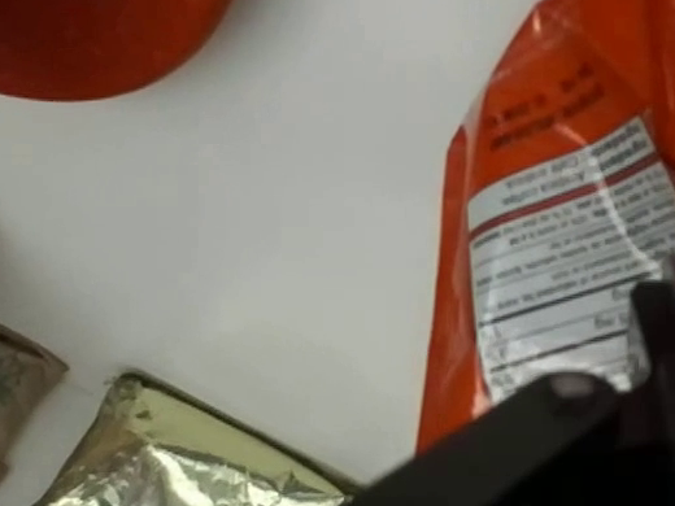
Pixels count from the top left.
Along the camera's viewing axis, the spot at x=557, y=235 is 167 millimetres out.
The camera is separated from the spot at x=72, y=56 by 312 millimetres.
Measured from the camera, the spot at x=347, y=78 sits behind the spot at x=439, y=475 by 181 millimetres.
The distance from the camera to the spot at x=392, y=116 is 286 millimetres.
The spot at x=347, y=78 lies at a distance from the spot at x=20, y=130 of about 162 millimetres.
